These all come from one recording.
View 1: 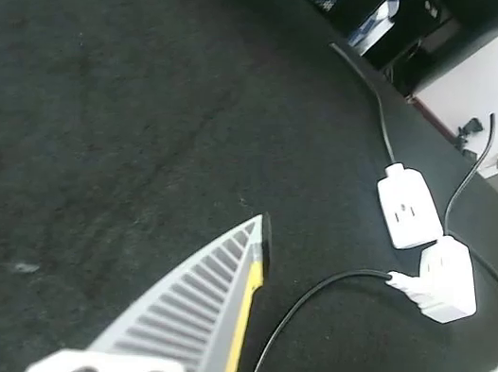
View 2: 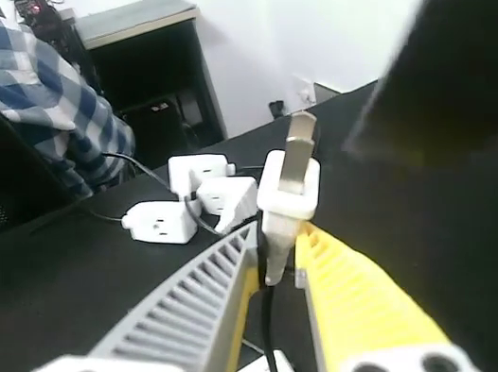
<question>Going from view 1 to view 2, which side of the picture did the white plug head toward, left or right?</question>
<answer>left</answer>
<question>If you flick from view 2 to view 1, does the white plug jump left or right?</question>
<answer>right</answer>
